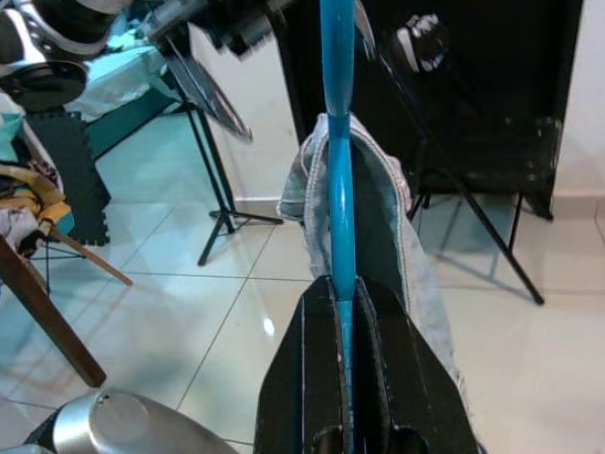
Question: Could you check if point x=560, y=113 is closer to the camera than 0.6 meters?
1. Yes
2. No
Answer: 2. No

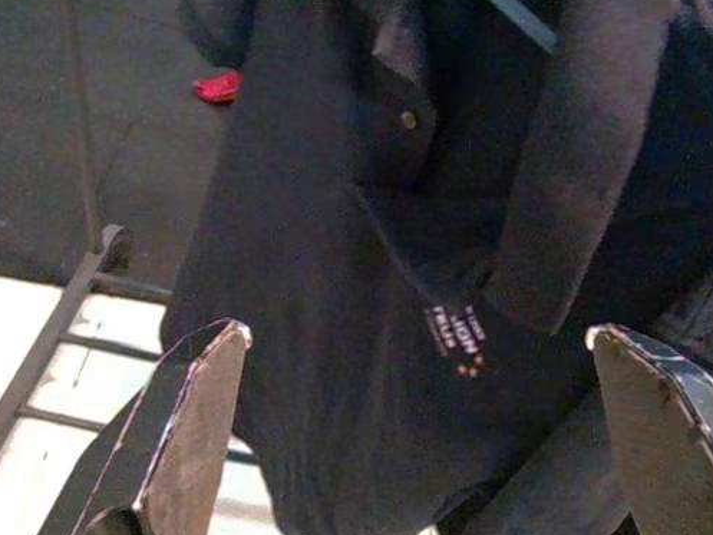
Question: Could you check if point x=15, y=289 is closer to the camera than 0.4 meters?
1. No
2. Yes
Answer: 1. No

